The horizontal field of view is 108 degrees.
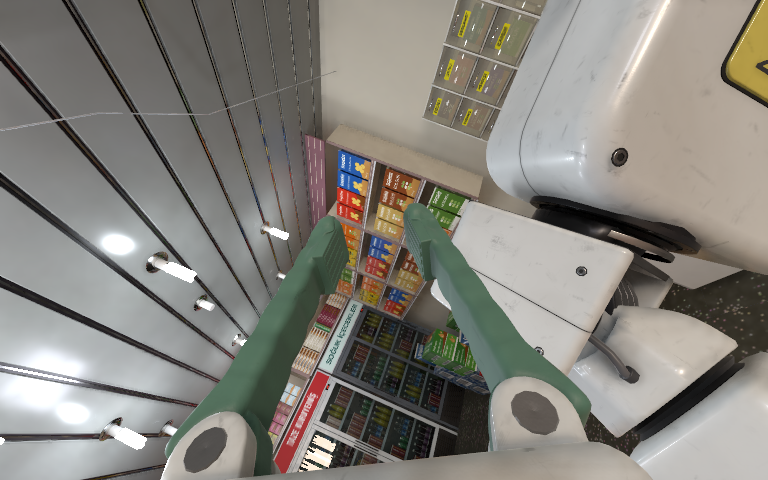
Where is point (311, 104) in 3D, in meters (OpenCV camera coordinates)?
(-0.539, -1.007, 2.094)

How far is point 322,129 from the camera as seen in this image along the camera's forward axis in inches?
95.72

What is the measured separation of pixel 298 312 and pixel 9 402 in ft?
5.169

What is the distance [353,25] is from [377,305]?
132.98 inches

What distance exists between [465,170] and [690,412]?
2190 millimetres

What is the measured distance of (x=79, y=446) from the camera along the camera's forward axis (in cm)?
129.3

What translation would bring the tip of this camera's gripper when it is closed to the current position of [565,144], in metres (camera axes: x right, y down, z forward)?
(0.139, -0.067, 0.031)

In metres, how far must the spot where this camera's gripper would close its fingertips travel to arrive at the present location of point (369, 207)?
2.576

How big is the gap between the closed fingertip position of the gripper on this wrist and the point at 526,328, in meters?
0.147

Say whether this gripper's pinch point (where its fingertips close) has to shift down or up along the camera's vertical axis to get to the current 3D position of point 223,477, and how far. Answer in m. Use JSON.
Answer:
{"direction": "down", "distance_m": 0.054}

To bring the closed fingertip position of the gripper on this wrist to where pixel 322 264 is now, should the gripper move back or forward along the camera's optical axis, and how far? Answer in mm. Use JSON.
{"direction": "back", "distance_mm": 35}

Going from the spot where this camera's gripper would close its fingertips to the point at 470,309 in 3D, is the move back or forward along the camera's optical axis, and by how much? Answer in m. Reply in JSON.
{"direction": "back", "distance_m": 0.079}

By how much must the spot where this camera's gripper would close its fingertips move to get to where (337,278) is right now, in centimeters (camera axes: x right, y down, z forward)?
(-2.0, 2.5, -2.1)

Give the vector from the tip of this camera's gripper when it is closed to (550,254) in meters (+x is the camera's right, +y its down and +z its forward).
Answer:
(0.135, 0.015, 0.043)

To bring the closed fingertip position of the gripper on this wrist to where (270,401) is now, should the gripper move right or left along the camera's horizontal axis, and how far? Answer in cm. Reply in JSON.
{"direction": "left", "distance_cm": 3.2}

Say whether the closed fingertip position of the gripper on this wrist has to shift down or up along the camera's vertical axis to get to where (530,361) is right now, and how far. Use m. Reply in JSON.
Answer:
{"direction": "down", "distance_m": 0.036}

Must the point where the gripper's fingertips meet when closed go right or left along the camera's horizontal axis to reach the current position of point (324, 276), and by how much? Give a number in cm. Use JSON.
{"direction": "left", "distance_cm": 2.5}

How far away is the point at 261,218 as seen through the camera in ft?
6.694

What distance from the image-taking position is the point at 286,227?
2500 millimetres

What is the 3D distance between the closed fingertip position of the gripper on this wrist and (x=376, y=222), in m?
2.598
